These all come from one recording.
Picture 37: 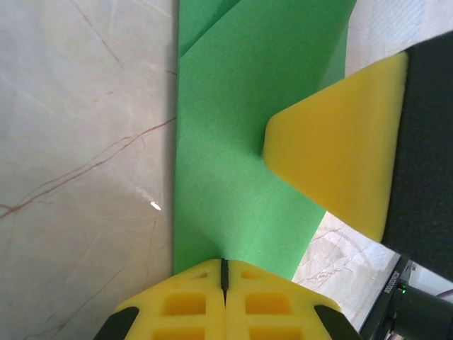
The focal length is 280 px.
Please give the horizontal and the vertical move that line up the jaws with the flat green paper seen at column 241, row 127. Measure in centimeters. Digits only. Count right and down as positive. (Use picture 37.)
(0.5, -4.7)

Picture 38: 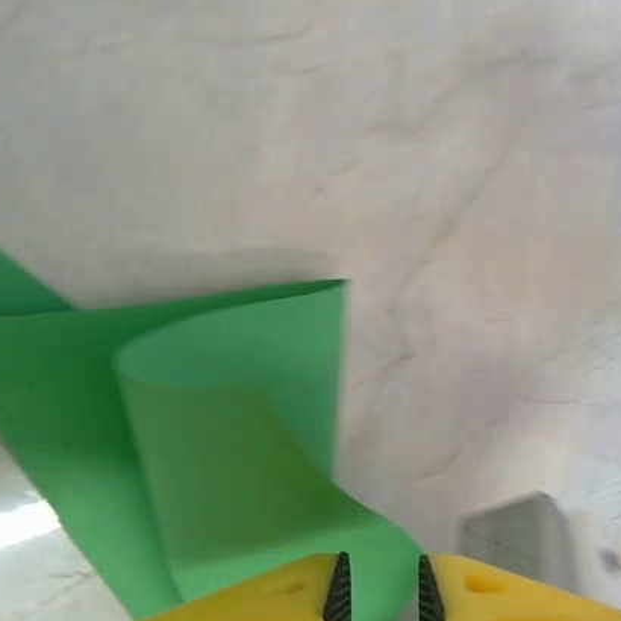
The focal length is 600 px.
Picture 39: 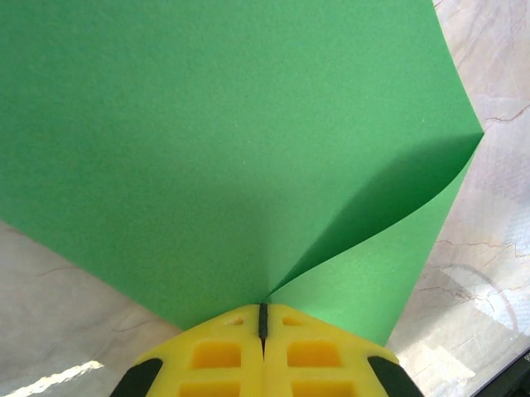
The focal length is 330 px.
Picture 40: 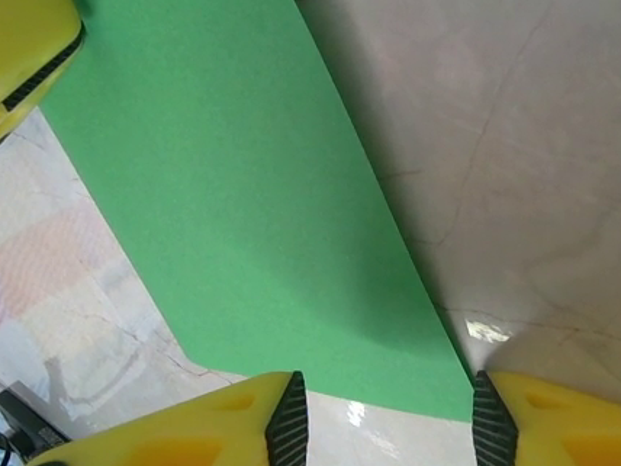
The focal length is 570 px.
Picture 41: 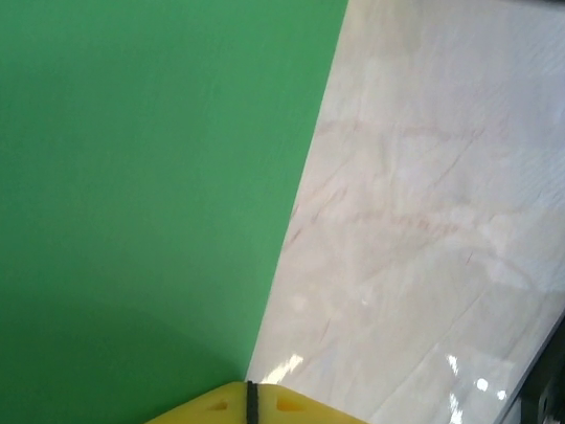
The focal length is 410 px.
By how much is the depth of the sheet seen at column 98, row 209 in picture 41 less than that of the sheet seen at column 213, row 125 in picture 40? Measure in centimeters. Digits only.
3.7

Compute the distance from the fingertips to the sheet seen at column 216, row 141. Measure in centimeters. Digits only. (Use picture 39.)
5.5

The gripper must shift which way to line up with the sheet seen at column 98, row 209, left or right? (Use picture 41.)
left

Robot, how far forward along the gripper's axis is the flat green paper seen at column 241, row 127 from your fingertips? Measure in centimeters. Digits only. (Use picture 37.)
1.4

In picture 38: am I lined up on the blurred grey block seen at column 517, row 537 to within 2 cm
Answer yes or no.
No.

